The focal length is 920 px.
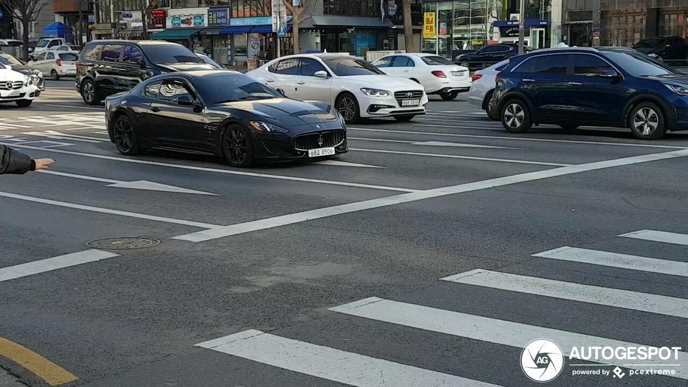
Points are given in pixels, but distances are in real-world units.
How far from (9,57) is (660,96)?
26.6 m

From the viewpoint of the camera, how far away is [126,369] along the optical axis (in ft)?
16.9

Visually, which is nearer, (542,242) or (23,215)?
(542,242)

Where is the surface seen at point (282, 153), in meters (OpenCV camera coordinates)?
(-0.90, -0.59, 13.52)

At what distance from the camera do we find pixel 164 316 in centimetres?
619

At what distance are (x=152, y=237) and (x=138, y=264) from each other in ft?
3.87

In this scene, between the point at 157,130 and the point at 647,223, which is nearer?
the point at 647,223

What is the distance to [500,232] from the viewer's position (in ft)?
28.5

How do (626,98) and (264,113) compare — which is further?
(626,98)

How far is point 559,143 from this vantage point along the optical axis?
627 inches

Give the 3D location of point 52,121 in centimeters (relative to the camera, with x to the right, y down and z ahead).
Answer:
(-723, -178, 2284)

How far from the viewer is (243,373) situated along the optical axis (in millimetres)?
5004

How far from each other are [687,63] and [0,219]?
35791mm

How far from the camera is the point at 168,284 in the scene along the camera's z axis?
707 cm

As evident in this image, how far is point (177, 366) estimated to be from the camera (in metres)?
5.16

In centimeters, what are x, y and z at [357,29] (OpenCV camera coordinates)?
(103, -1233, 6931)

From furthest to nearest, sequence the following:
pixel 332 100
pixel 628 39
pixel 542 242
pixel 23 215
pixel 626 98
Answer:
pixel 628 39 > pixel 332 100 > pixel 626 98 > pixel 23 215 > pixel 542 242

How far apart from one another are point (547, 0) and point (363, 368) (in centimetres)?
5485

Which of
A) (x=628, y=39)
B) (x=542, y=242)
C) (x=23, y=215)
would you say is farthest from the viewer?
(x=628, y=39)

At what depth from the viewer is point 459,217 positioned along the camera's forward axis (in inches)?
372

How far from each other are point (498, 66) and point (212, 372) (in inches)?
727

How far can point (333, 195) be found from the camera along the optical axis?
11039 mm

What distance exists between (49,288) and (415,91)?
48.1ft
